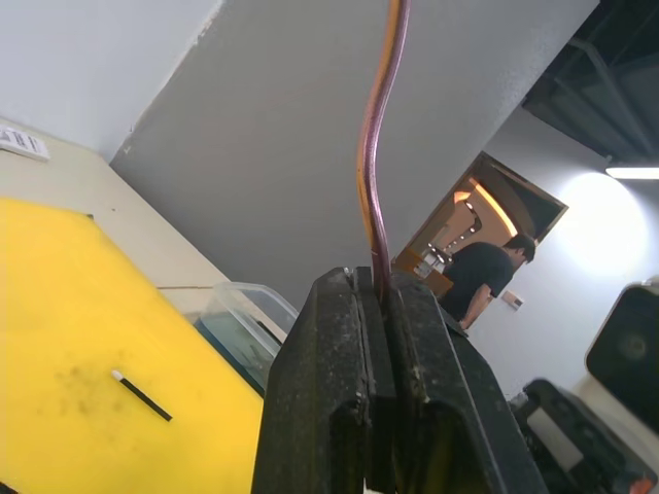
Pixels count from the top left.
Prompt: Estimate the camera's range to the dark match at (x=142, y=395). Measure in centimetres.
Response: 27.1

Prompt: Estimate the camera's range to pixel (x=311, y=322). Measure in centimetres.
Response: 6.8

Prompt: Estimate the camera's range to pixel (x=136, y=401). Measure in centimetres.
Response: 26.7

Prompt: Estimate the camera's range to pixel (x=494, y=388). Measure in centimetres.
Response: 6.1

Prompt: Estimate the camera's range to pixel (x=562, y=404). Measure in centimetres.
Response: 14.0

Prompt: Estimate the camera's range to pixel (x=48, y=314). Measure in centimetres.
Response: 28.2

